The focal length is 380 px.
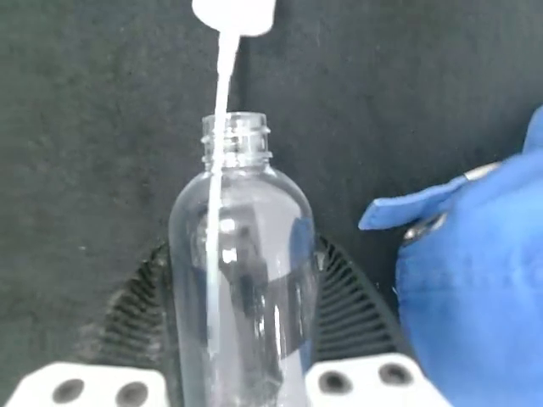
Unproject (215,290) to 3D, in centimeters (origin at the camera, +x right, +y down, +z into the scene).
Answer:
(-1.4, 2.6, 10.9)

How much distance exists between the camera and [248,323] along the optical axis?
4.31 inches

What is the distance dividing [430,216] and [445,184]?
0.02 meters

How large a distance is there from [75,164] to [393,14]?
0.400ft

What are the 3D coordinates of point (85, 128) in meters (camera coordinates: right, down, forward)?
(-0.054, -0.021, 0.115)

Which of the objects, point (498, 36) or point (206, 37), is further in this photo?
point (498, 36)

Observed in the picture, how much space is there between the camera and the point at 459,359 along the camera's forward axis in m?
0.12

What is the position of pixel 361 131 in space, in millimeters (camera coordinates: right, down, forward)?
(35, -25, 141)

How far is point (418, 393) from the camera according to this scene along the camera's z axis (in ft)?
0.24

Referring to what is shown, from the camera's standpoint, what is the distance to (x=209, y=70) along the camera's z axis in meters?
0.12

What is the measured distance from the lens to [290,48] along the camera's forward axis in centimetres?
13.1

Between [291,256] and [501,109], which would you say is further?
[501,109]

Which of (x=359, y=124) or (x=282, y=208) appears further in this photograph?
(x=359, y=124)

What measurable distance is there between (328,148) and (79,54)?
8.4 cm

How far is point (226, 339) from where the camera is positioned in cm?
10.9

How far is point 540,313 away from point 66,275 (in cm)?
13.3

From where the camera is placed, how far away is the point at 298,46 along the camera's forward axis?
0.13 m

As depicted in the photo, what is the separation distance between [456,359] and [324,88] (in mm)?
97

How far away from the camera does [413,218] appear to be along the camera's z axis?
0.476ft

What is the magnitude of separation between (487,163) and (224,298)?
121 mm

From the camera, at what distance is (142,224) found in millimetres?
121
